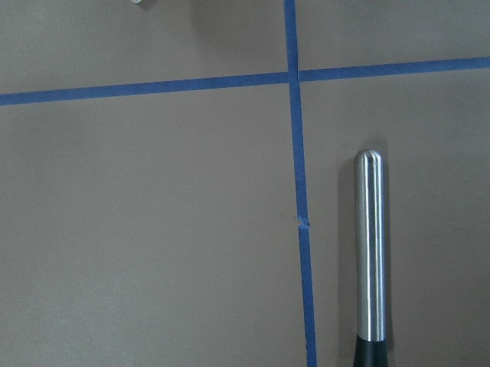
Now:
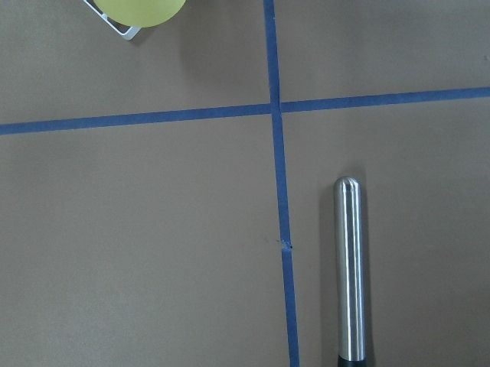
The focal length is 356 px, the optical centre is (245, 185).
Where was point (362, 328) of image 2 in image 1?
[382, 307]
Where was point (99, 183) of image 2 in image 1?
[106, 156]
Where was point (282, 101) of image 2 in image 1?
[300, 69]
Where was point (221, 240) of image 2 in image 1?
[235, 217]
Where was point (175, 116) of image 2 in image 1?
[187, 85]
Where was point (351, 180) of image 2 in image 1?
[373, 152]
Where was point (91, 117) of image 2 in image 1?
[97, 86]
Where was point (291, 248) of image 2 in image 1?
[308, 225]
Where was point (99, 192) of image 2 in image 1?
[106, 166]
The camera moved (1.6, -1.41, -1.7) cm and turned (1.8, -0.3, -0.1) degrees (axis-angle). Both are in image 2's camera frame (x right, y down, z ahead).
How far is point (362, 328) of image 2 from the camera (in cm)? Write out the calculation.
Match in image 1: (382, 307)
Lens distortion: small
With the camera's turn undone = (382, 307) rotated by (-1.8, 0.3, 0.1) degrees = (385, 320)
Disparity in x = 385 - 362 = 23 px
Pixels from centre = 385 - 245 = 140 px
Depth = (focal length · move right - pixels from centre · move ahead) / disparity = (356 · 1.6 - 140 · (-1.7)) / 23 = (569.6 - (-238)) / 23 = 807.6 / 23 = 35.1 cm
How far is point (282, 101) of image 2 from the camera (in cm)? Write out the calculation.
Match in image 1: (300, 69)
Lens distortion: small
With the camera's turn undone = (300, 69) rotated by (-1.8, 0.3, 0.1) degrees = (302, 81)
Disparity in x = 302 - 282 = 20 px
Pixels from centre = 302 - 245 = 57 px
Depth = (focal length · move right - pixels from centre · move ahead) / disparity = (356 · 1.6 - 57 · (-1.7)) / 20 = (569.6 - (-96.9)) / 20 = 666.5 / 20 = 33.3 cm
